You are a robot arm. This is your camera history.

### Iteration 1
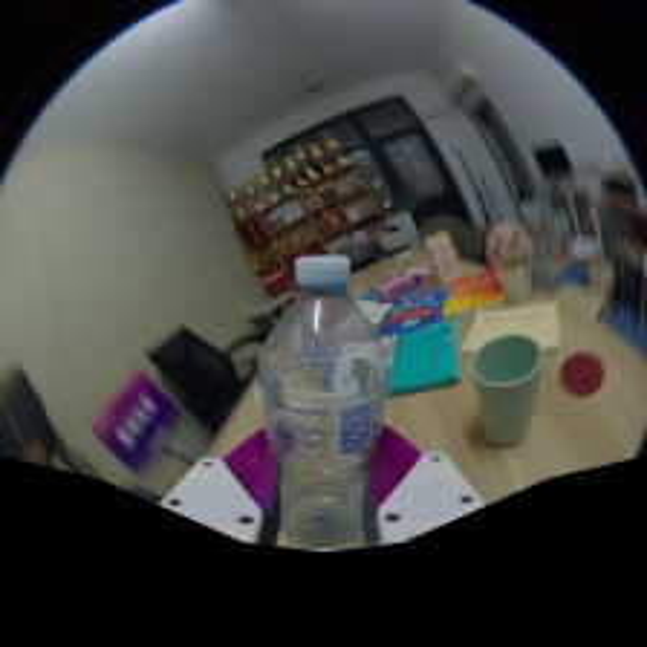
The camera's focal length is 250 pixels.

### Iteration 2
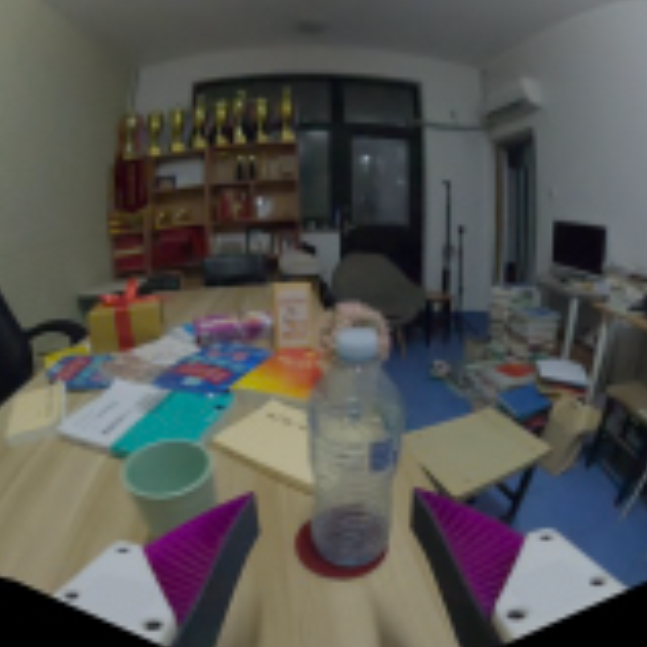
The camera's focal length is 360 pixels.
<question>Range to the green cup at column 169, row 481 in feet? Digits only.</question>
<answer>1.0</answer>
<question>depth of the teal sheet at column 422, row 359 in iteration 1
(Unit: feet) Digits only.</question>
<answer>1.5</answer>
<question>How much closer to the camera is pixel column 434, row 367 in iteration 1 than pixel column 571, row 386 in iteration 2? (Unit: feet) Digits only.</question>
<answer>3.8</answer>
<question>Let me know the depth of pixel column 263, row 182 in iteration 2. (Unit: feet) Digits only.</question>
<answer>10.2</answer>
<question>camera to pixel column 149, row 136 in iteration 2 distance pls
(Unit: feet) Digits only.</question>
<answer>9.5</answer>
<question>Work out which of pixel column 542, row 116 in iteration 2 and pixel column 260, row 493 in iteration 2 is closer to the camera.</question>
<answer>pixel column 260, row 493 in iteration 2</answer>
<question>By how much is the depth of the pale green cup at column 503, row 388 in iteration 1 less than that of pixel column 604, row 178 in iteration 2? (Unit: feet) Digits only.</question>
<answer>5.0</answer>
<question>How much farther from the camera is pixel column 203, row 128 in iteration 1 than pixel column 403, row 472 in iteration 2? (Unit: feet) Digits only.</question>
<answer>5.5</answer>
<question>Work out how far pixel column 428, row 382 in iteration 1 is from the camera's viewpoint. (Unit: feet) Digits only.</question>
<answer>1.2</answer>
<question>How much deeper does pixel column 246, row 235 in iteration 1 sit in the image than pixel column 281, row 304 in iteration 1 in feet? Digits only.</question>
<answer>1.8</answer>
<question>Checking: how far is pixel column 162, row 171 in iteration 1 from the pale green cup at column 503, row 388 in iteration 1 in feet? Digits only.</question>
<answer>10.5</answer>
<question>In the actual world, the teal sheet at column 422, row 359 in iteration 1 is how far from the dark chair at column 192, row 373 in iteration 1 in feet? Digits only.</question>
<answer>4.7</answer>
